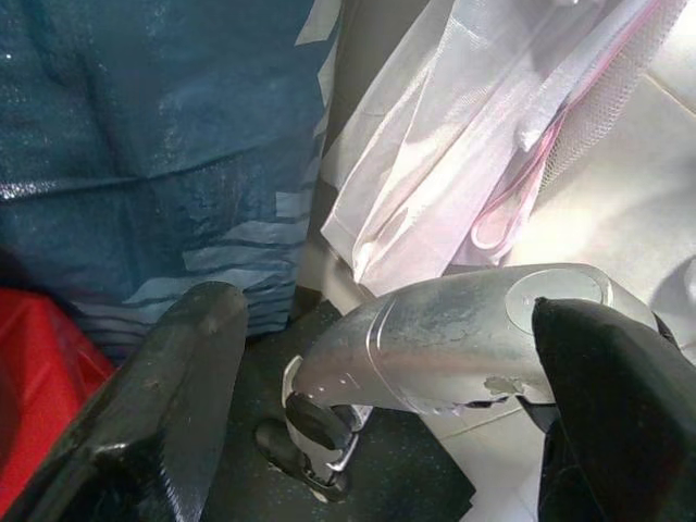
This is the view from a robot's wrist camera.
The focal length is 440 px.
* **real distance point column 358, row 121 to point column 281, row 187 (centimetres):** 16.9
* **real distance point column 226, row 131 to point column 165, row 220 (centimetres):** 10.2
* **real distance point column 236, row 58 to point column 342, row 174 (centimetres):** 33.5
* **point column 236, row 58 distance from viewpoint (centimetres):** 36.9
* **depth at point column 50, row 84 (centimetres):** 28.1
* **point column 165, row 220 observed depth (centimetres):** 42.2
